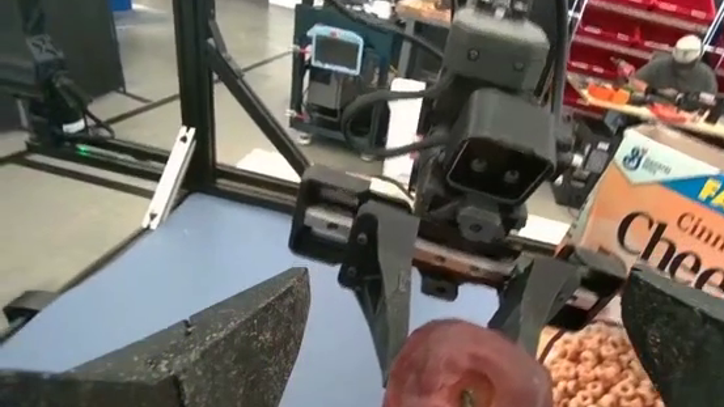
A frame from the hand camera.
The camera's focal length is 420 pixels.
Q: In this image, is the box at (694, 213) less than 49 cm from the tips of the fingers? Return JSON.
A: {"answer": true}
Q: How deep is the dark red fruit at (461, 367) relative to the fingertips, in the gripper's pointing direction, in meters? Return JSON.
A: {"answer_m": 0.014}
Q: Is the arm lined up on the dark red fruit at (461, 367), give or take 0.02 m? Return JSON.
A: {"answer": false}
